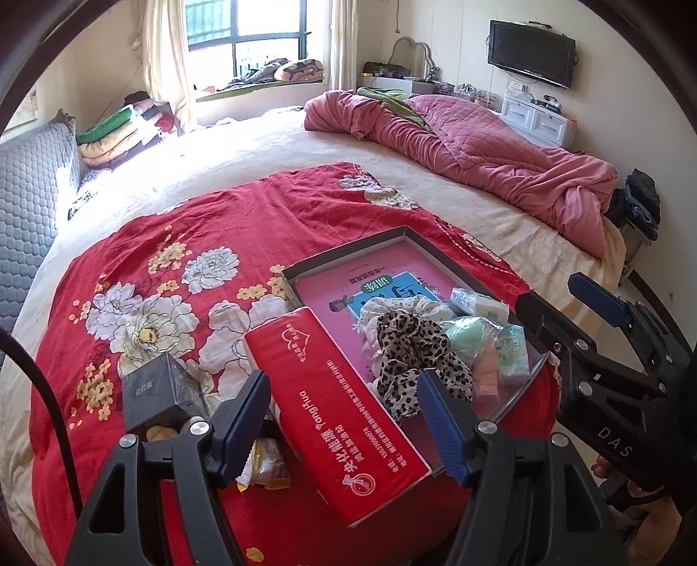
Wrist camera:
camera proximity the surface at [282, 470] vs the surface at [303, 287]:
The surface at [282, 470]
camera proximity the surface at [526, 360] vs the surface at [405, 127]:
The surface at [526, 360]
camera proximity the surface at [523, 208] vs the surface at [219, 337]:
The surface at [219, 337]
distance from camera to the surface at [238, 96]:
1957 mm
